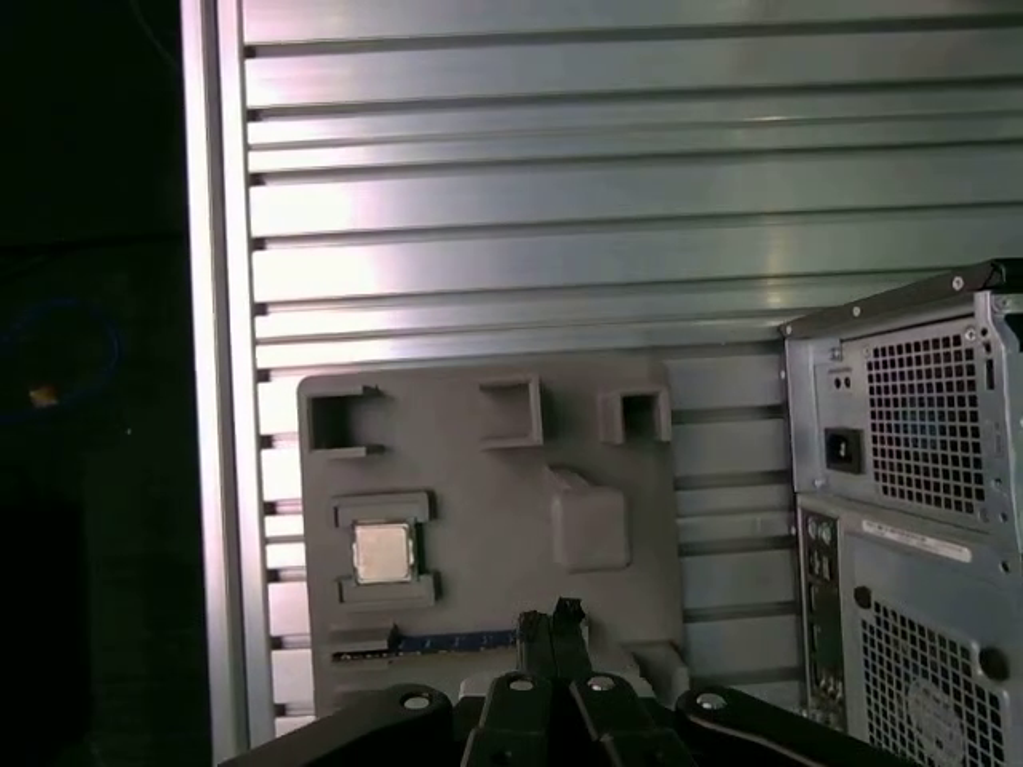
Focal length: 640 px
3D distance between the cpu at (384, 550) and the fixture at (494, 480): 75 mm
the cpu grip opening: 34 mm
